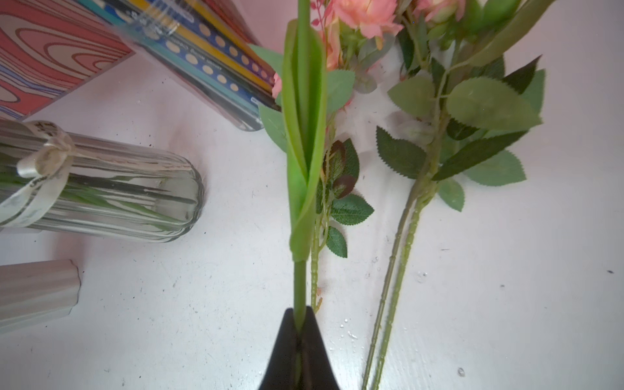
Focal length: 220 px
(1) Which is more close to camera, the point at x=259, y=50 or the point at x=105, y=233?
Solution: the point at x=259, y=50
(2) Which is more close to camera, the point at x=428, y=36 or the point at x=236, y=210?
Solution: the point at x=428, y=36
(3) Which is more close to camera, the point at x=113, y=218 or the point at x=89, y=158?
Solution: the point at x=89, y=158
(4) Kindly provide the distance between the point at x=236, y=210 and the point at x=113, y=218. Answer in millimetres.
Solution: about 114 millimetres
(5) The point at x=74, y=22 is how far from the camera in millimetres?
Solution: about 344 millimetres
